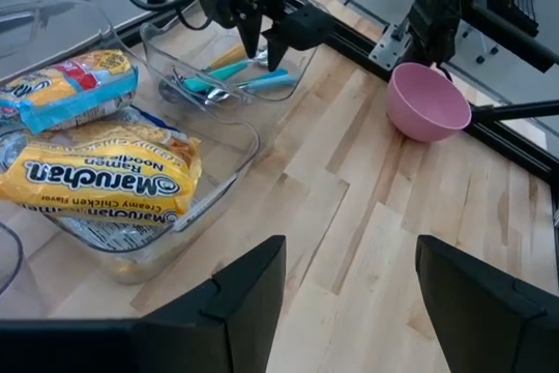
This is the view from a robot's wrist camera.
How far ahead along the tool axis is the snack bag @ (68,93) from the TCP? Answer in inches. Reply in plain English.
In the gripper's forward direction, the gap from the tips to the snack bag @ (68,93) measures 7 inches.
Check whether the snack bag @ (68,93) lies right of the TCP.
no
